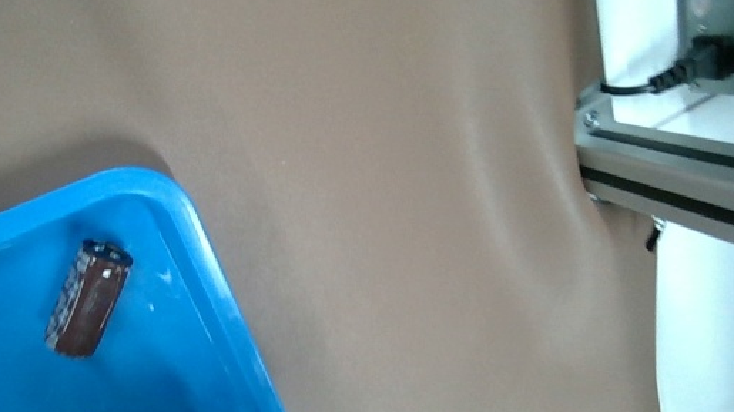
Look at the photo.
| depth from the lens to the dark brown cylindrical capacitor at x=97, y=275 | 29.0 centimeters |
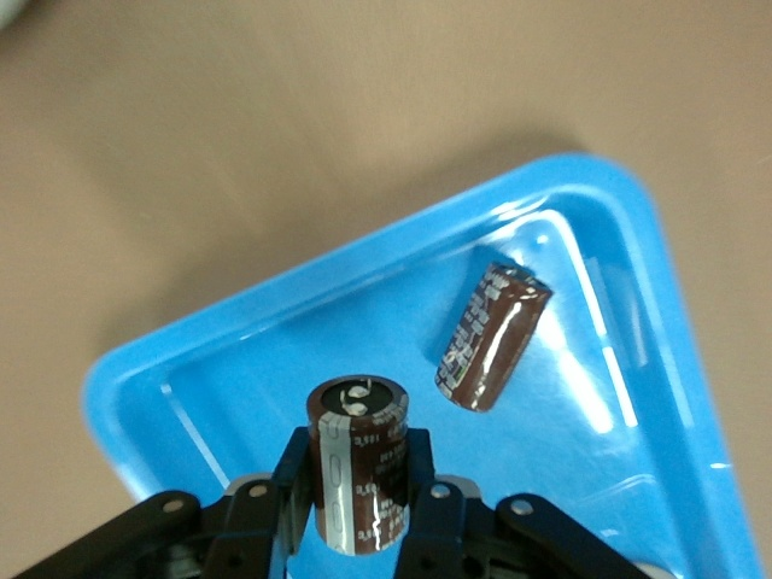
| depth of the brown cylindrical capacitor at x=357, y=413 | 13.0 centimeters |
